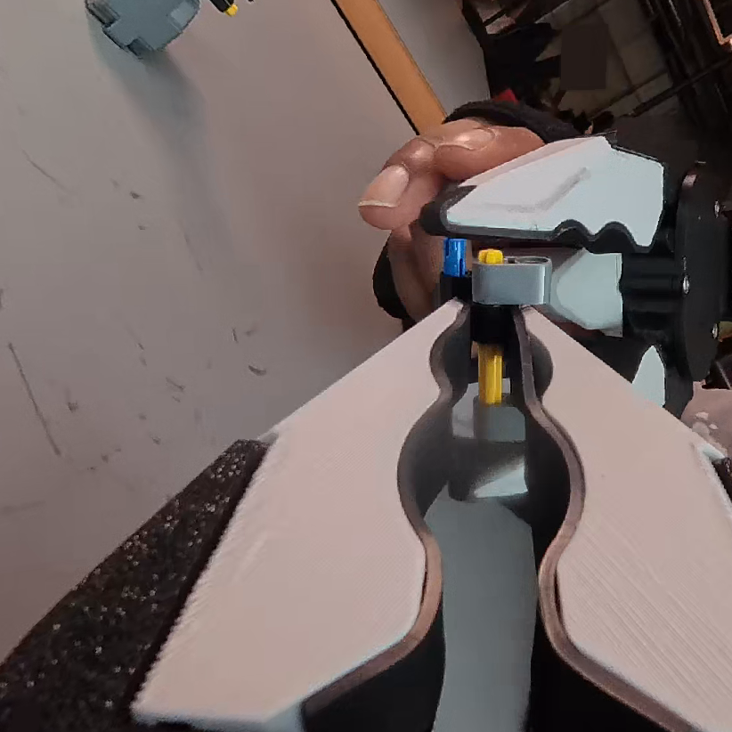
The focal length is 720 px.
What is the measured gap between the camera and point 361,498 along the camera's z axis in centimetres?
8.9

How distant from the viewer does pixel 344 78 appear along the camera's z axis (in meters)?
0.54

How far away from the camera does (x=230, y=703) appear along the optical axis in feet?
0.22

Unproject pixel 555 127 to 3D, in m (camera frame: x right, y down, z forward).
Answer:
(0.074, -0.091, 0.265)

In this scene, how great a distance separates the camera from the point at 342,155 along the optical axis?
45.4 centimetres

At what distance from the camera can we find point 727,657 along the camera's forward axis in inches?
2.50

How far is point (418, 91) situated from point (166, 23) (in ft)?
1.38

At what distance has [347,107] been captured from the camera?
51.0cm

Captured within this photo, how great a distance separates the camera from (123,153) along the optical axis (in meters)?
0.25

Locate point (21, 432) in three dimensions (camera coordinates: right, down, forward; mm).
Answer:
(-70, 14, 167)

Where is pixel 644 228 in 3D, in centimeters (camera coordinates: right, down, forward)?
(8.0, -4.0, 19.4)

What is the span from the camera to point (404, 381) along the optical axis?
0.361 ft

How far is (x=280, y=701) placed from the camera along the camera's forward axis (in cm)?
6.7
